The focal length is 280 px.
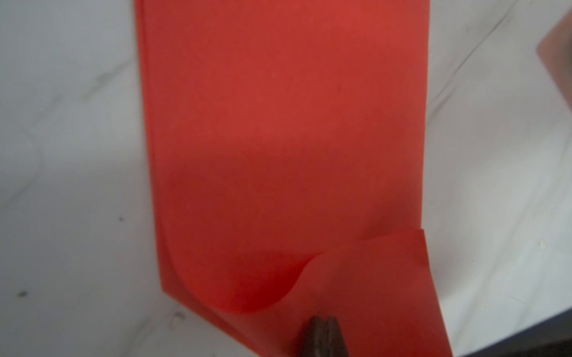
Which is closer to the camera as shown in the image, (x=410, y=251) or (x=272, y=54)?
(x=272, y=54)

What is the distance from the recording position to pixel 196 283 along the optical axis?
83 mm

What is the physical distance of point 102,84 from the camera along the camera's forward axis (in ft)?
0.238

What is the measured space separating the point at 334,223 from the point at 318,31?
0.206 feet

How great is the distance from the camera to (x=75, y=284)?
7.2 centimetres

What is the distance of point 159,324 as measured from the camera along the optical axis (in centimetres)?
7.9

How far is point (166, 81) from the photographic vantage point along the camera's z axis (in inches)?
3.05

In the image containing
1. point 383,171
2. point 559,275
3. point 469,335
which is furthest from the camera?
point 559,275

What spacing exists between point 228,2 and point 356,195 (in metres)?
0.071

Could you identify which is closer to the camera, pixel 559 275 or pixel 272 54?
pixel 272 54

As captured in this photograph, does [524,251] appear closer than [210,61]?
No

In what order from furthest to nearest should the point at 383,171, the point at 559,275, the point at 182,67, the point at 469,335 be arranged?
the point at 559,275
the point at 469,335
the point at 383,171
the point at 182,67

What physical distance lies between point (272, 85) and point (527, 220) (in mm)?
175

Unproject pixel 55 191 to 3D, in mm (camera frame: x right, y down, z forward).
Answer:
(-51, 3, 70)

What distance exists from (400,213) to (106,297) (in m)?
0.100

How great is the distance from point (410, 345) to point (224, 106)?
115mm

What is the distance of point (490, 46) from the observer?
0.132 meters

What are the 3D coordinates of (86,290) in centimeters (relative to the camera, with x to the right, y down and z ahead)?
(-4.7, 2.5, 7.3)

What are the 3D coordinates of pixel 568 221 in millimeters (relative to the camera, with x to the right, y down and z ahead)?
(208, 30, 176)

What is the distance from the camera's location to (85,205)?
7.2cm

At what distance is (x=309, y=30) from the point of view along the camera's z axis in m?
0.093

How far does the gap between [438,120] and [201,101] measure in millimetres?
101

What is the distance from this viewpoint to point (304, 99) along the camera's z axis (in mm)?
93
